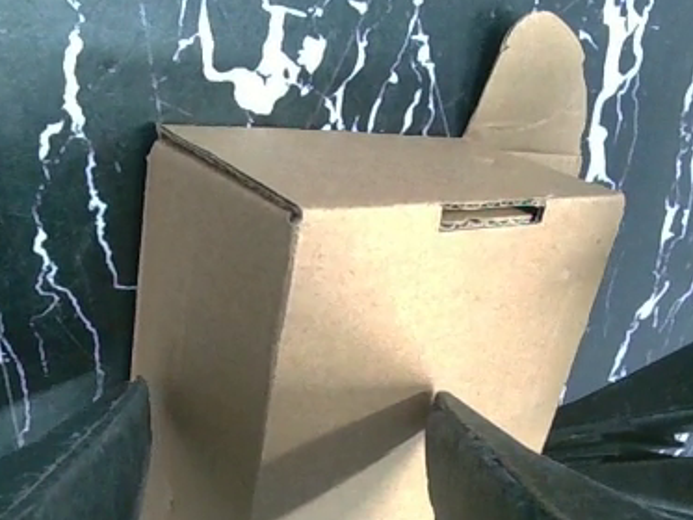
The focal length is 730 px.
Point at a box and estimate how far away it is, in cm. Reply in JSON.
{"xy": [337, 275], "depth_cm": 11.8}
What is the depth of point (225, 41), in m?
0.147
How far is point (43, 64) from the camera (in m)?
0.128
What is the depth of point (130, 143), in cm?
14.4
